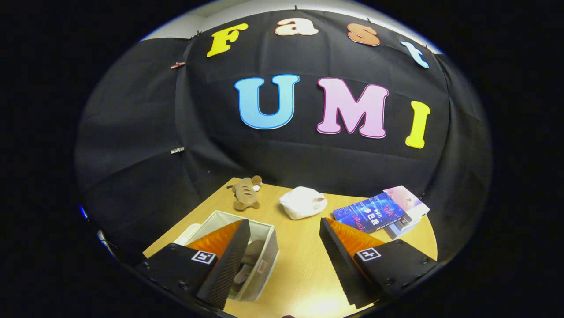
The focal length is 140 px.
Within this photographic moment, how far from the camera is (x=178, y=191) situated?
0.828 meters

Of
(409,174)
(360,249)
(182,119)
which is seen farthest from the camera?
(182,119)

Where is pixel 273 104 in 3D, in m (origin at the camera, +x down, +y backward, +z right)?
(-0.339, -0.659, -0.063)

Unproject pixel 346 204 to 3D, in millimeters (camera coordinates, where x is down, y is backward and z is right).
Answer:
(217, -629, 290)

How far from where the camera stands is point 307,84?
57.7cm

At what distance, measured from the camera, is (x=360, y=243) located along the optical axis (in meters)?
0.085

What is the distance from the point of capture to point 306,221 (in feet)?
1.784

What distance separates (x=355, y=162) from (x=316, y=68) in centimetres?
57.7

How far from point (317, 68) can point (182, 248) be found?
781 millimetres

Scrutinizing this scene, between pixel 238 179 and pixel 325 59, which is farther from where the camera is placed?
pixel 238 179

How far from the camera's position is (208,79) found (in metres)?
0.649

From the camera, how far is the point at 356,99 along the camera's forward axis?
558 mm

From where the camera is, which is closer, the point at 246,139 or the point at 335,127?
the point at 335,127

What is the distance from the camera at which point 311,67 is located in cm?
53.3

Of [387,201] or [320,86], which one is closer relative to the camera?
[387,201]

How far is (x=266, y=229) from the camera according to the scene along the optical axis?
0.333 meters

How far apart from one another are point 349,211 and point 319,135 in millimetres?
425

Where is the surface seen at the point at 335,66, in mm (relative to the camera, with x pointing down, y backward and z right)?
(-532, -505, 235)

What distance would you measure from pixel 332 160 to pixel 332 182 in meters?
0.151

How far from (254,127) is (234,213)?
1.653 feet

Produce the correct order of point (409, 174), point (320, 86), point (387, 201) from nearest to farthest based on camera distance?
point (387, 201), point (320, 86), point (409, 174)

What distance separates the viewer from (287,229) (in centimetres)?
50.5

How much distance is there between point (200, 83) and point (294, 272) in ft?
3.884
